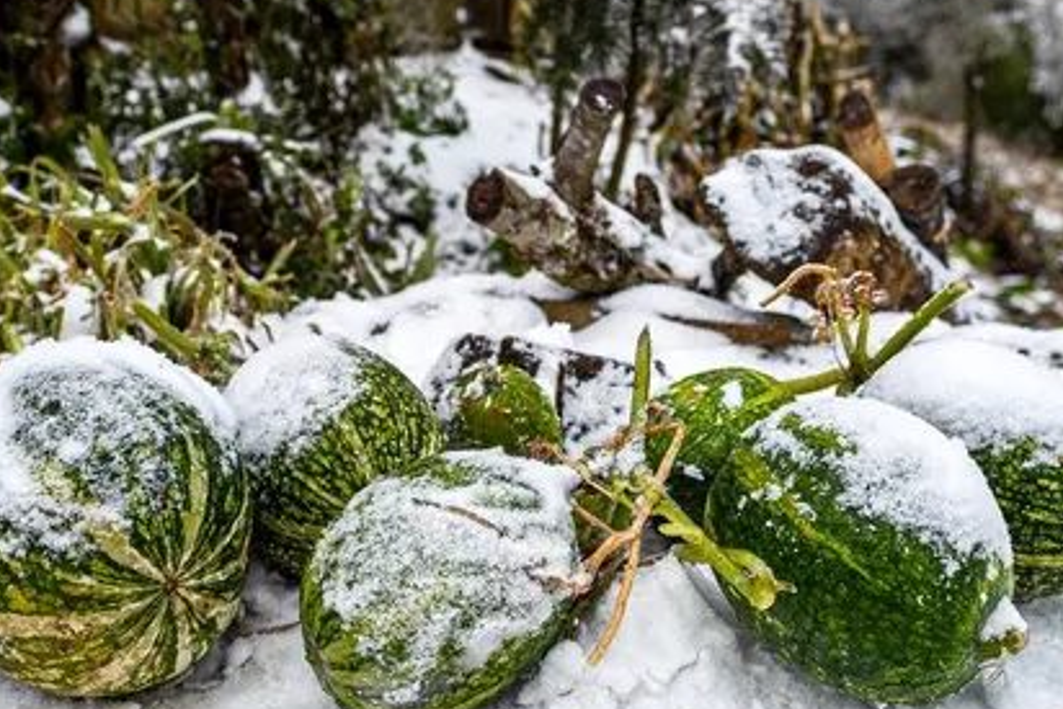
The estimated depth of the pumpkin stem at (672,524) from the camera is 67cm.
